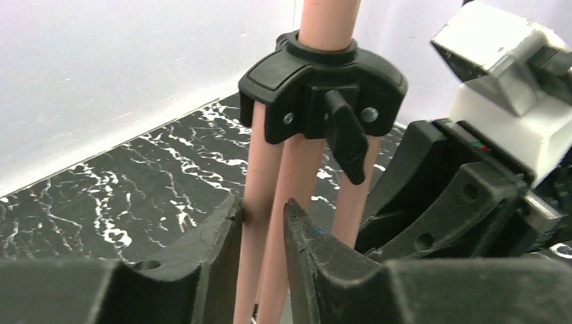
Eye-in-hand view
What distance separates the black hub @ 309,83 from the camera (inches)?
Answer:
4.5in
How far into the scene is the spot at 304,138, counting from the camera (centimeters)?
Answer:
12.6cm
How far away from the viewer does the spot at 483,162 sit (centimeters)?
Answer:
16.0cm
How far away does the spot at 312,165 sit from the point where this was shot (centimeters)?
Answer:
13.5cm
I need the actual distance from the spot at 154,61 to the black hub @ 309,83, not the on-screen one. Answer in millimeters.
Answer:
552mm
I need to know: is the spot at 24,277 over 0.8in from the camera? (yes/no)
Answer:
Yes
